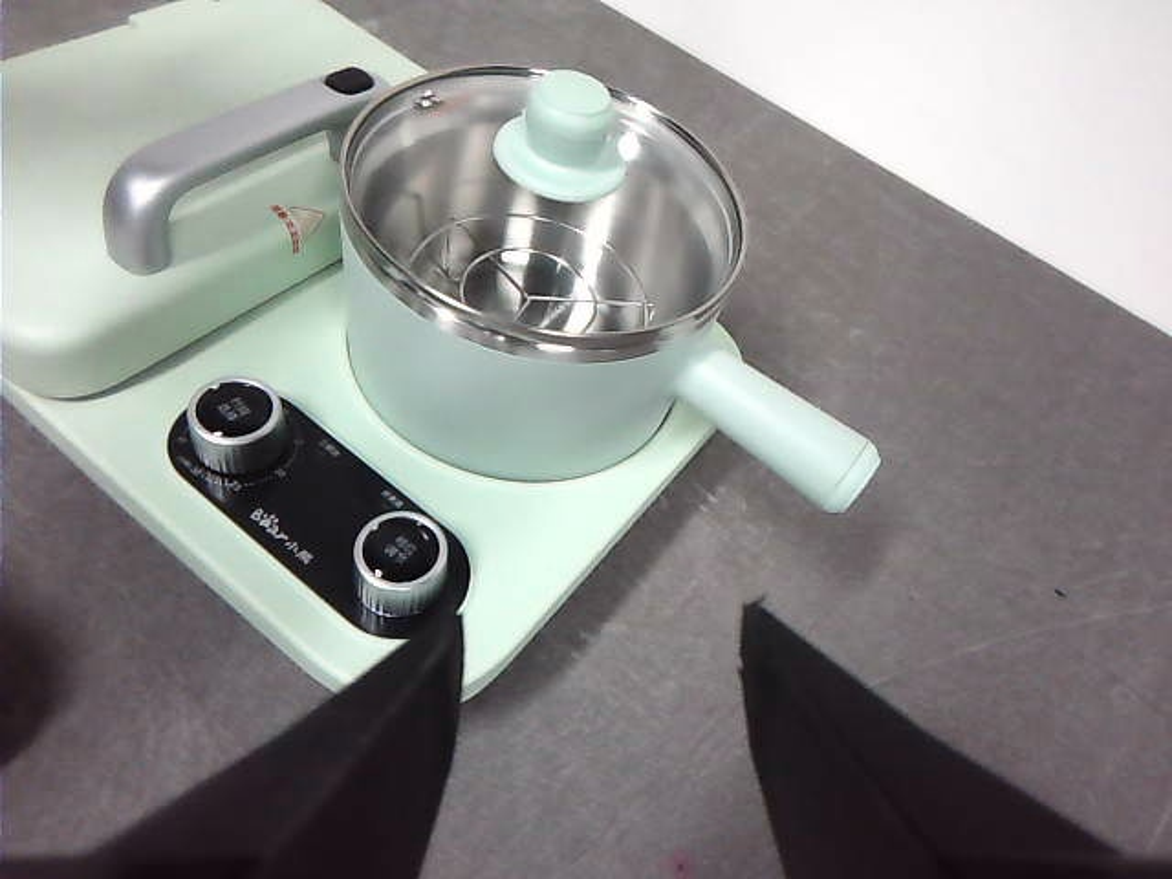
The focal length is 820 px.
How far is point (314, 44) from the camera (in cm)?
43.6
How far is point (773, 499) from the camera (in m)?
0.441
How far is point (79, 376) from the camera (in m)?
0.312
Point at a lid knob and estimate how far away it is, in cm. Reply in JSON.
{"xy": [559, 151], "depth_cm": 29.0}
